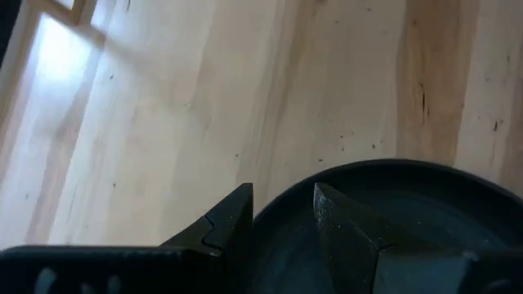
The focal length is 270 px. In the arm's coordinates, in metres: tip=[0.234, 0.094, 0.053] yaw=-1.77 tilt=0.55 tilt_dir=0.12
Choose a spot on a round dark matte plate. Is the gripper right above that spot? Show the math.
Round dark matte plate: at (456, 209)
Spot straight below the gripper: (296, 195)
Gap right in the picture ≈ 0.084 m
Gap up in the picture ≈ -0.007 m
Picture right, in the arm's axes = (cos(yaw), sin(yaw)) = (cos(-1.77), sin(-1.77)) = (-0.198, -0.980)
Picture up, in the arm's axes = (-sin(yaw), cos(yaw)) = (0.980, -0.198)
Move = gap right × picture right + gap up × picture up = 0.084 × (-0.198, -0.980) + (-0.007) × (0.980, -0.198) = (-0.023, -0.081) m
New position = tip + move = (0.234, 0.094) + (-0.023, -0.081) = (0.211, 0.013) m
Length of the move = √((-0.023)² + (-0.081)²) = 0.084 m
Lined up (within 0.02 m)? 0.084 ≥ 0.02, so no
